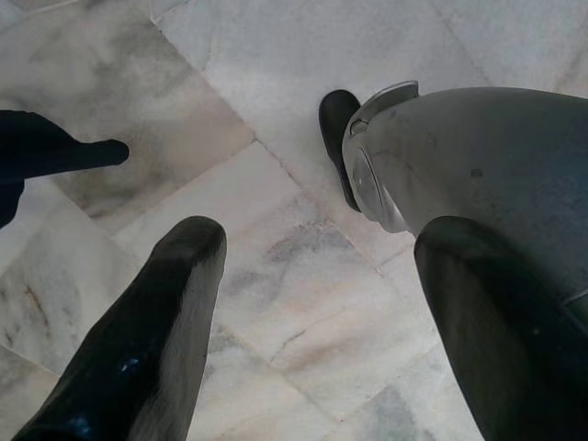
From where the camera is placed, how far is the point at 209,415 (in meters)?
0.715

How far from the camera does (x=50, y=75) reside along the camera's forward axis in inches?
22.13

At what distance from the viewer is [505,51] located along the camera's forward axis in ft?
1.770

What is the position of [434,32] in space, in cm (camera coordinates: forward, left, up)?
(53.4, -20.2, 27.6)

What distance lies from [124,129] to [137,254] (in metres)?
0.211

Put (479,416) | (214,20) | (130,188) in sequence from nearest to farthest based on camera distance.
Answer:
1. (479,416)
2. (214,20)
3. (130,188)

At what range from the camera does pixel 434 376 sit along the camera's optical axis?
68.1 cm

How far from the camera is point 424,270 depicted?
0.097m

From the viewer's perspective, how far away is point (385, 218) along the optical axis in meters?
0.316

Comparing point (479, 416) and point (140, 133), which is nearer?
point (479, 416)

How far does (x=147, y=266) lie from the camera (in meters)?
0.074

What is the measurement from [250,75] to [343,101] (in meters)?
0.146

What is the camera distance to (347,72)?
1.804 ft

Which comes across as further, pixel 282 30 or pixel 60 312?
pixel 60 312

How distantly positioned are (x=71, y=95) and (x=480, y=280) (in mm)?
665

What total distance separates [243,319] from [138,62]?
17.88 inches

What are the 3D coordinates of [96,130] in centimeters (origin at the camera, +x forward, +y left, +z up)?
(58.3, 31.9, 14.6)

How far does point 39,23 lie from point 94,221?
1.016 feet

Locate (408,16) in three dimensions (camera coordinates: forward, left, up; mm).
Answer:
(529, -163, 296)

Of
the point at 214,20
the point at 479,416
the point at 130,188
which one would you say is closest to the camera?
the point at 479,416

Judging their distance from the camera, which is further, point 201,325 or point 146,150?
point 146,150

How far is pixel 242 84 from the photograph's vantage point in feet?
1.832

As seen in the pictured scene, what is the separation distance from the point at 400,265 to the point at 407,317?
0.100 meters
